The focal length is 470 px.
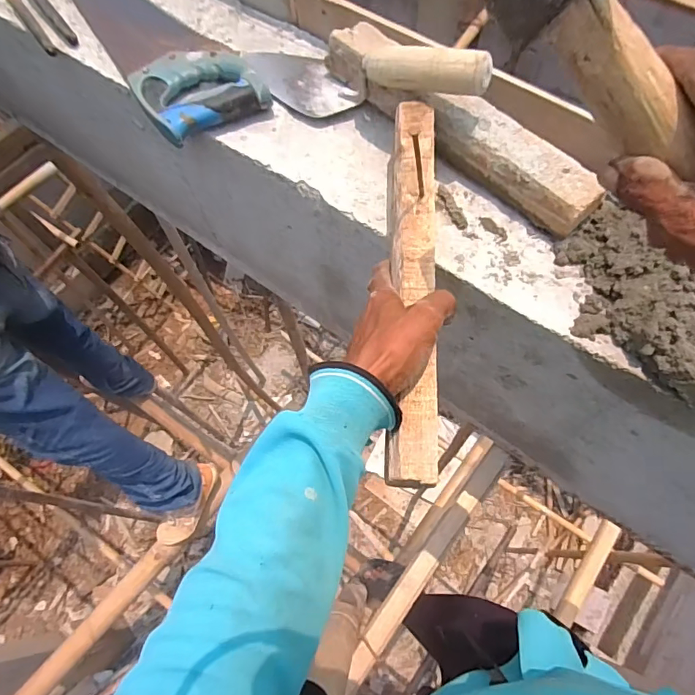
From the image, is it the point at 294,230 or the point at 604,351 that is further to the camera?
the point at 294,230

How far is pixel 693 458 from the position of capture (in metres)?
0.45

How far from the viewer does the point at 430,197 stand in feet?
1.42

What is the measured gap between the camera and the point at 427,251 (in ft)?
1.36

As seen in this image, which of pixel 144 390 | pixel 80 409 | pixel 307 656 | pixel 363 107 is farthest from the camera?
pixel 144 390

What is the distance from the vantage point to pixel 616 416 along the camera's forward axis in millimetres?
473

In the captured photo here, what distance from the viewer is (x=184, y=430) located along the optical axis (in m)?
1.67

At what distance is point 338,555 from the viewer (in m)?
0.30

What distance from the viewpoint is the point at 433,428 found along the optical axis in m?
0.35

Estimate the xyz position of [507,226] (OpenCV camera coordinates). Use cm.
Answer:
(16.1, -11.9, 48.5)

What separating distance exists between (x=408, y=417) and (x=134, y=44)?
1.873 ft

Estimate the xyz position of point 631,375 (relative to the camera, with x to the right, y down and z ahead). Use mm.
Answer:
(251, 26, 416)

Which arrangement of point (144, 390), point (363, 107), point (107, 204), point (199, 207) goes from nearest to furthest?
1. point (363, 107)
2. point (199, 207)
3. point (144, 390)
4. point (107, 204)

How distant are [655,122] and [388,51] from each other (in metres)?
0.32

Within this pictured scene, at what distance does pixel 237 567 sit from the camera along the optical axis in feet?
0.87

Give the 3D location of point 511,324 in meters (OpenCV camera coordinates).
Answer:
(0.159, -0.020, 0.462)

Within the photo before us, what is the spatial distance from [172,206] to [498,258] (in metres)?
0.58

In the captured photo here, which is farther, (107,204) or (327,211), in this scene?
(107,204)

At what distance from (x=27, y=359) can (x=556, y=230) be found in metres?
1.02

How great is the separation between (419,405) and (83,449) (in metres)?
0.97

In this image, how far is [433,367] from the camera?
1.229 ft

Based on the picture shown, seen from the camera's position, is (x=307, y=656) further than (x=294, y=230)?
No

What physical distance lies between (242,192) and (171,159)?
128 mm
